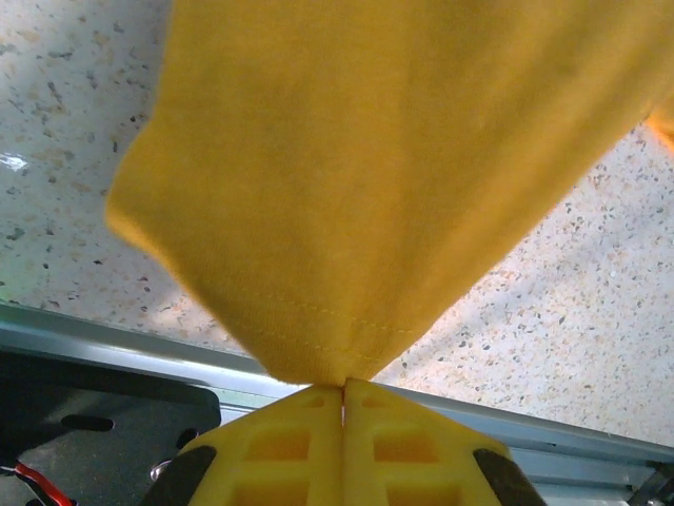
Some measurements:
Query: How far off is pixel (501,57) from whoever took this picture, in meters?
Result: About 0.133 meters
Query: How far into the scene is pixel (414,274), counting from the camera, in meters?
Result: About 0.147 meters
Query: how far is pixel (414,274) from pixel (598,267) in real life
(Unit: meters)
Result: About 0.124 meters
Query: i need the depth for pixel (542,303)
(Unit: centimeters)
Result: About 20.6 centimeters
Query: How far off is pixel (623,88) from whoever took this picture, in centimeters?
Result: About 15.3 centimeters
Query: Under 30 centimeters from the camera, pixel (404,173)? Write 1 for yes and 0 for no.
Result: 1
